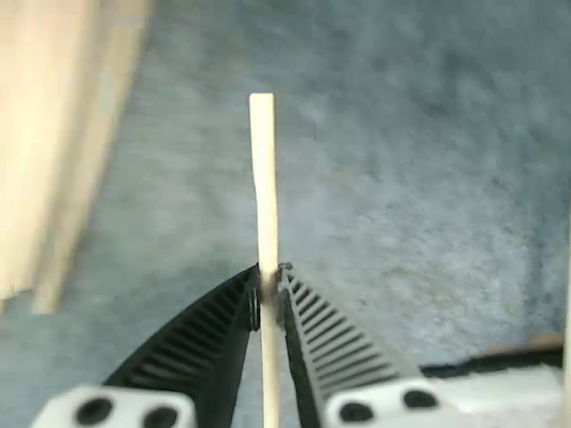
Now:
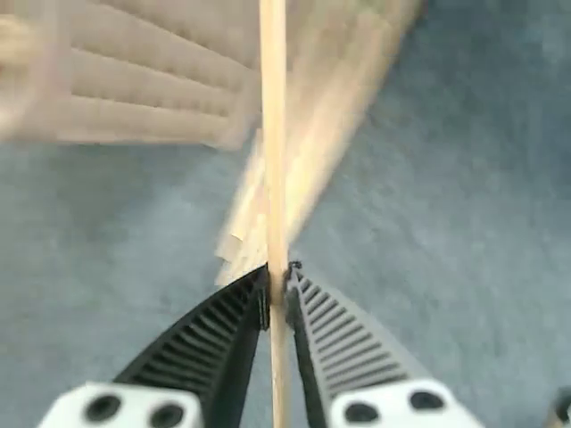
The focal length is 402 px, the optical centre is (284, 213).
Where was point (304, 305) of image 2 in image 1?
on the gripper
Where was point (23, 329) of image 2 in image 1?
out of view
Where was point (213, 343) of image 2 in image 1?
on the gripper
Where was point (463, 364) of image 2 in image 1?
hidden
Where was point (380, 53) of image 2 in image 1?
out of view
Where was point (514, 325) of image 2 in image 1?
[381, 316]
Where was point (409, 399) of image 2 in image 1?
on the gripper
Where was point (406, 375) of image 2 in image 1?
on the gripper
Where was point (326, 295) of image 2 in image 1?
on the gripper
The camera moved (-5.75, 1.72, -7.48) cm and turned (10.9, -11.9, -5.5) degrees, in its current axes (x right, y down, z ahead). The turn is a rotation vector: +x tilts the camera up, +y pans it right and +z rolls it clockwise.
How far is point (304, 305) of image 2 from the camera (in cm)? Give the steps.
Same point in image 1: it moves with the camera, so can't triangulate
Depth: about 10.7 cm
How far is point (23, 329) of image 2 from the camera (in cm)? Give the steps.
Same point in image 1: out of view, so can't triangulate
Depth: about 33.7 cm
